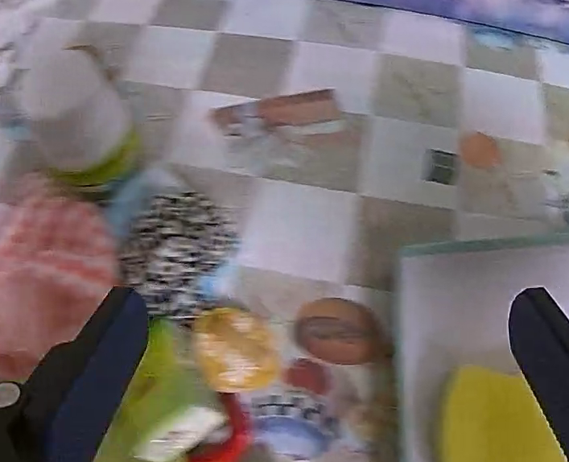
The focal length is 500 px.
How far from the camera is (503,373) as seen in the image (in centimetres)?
26.8

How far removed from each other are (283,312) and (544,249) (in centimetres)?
17.3

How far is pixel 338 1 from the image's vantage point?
0.387 m

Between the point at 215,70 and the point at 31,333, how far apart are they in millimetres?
235

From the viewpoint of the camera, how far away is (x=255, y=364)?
26.1 centimetres

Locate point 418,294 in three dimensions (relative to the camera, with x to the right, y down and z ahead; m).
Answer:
(0.080, 0.039, 0.289)

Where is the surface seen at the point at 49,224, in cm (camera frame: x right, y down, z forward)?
(-14.9, 0.0, 28.9)

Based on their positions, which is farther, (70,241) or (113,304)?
(70,241)

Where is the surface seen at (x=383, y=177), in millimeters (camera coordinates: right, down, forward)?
(66, -35, 324)

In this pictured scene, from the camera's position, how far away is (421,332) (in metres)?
0.281

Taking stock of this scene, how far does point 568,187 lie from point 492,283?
0.322 ft

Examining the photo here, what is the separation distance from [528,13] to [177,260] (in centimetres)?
33.6

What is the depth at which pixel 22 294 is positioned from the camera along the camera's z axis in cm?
25.6

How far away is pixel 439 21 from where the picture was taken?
373 millimetres

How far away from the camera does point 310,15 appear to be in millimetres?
383

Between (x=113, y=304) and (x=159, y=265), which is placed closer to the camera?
(x=113, y=304)

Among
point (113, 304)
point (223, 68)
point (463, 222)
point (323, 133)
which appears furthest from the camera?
point (223, 68)

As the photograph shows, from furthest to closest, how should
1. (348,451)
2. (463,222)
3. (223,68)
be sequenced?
(223,68) > (463,222) > (348,451)

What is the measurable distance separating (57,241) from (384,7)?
31.5 cm

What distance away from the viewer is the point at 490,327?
0.912 ft

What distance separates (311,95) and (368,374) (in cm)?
20.0

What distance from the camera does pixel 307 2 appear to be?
0.389m

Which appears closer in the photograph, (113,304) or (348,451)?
(113,304)
